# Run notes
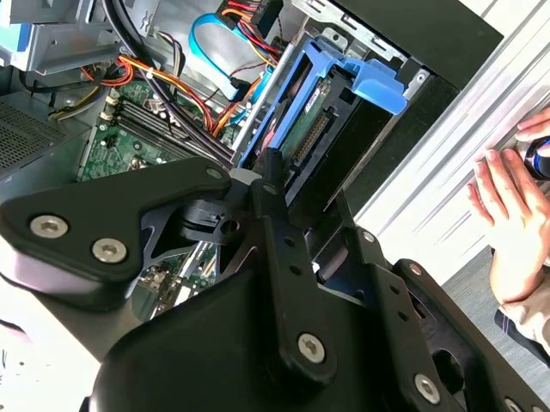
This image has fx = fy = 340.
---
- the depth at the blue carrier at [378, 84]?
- 11.2 cm.
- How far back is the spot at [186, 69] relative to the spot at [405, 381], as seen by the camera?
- 30.6 cm.
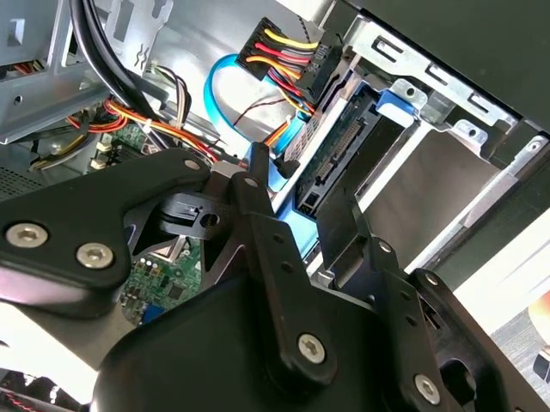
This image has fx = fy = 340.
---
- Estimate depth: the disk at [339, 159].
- 17.1 cm.
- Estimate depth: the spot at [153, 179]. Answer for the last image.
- 9.1 cm.
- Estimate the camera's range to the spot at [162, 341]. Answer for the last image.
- 5.8 cm.
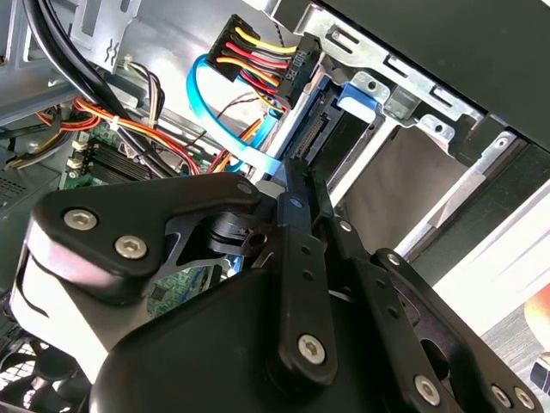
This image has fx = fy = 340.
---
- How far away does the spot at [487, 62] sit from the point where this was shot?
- 12.0 cm.
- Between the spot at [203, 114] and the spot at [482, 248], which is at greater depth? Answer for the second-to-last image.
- The spot at [203, 114].
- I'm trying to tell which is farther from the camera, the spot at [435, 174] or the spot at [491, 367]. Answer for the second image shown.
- The spot at [435, 174].
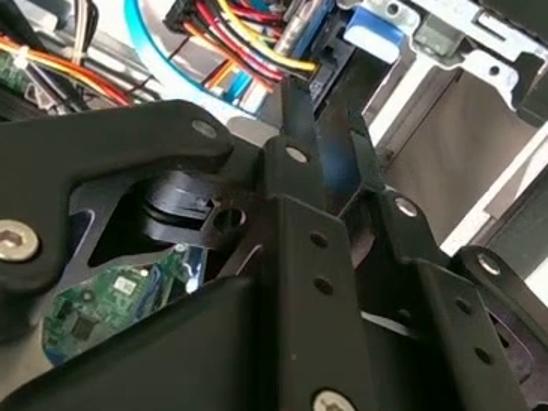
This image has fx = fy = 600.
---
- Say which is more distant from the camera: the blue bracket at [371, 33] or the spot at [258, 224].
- The blue bracket at [371, 33].
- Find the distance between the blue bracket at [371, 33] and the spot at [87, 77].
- 14.1 cm.
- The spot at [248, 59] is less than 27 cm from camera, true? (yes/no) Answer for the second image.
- Yes.
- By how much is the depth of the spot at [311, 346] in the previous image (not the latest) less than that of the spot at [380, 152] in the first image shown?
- 16.4 cm.
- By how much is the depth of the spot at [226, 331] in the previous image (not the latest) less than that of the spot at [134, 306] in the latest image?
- 35.9 cm.
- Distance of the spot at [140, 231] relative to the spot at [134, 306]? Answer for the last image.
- 33.5 cm.
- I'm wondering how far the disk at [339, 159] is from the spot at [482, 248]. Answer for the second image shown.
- 8.3 cm.
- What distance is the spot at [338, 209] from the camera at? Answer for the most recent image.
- 13.3 cm.
